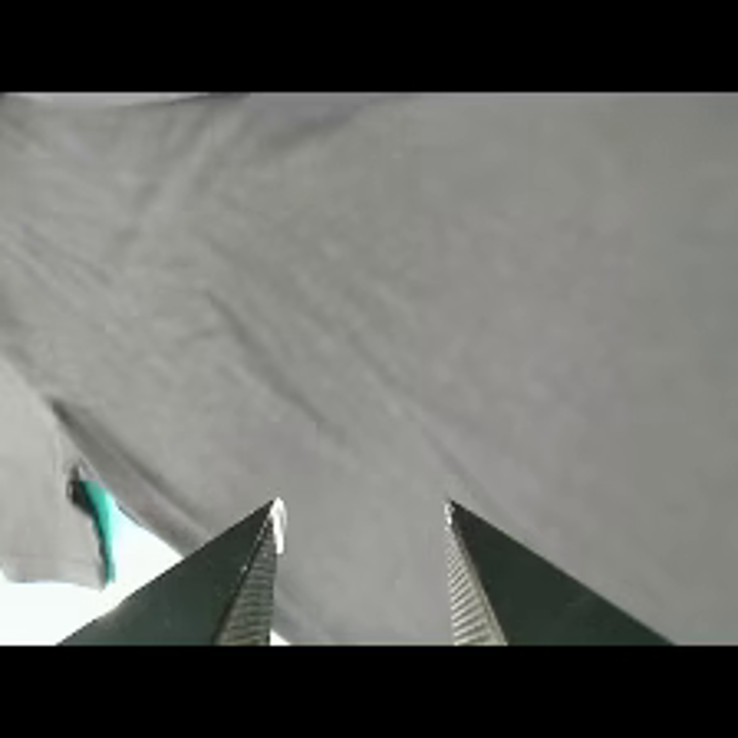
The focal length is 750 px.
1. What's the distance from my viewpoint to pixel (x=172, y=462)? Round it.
42 cm
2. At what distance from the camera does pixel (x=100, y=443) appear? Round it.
45 cm
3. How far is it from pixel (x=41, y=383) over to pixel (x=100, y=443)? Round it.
6 cm
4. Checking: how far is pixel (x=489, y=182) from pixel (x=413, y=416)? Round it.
10 cm
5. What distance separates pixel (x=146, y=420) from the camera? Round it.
43 cm
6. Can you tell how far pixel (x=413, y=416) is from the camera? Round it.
33 cm
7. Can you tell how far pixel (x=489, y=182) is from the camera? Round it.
28 cm
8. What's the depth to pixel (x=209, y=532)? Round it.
42 cm
